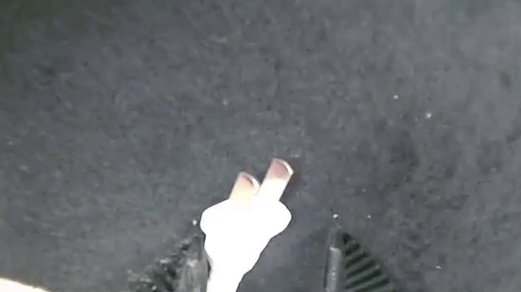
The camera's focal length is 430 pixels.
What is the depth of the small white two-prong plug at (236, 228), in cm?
12.5
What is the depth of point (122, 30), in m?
0.100
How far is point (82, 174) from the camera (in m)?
0.113
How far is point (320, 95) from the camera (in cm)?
10.8
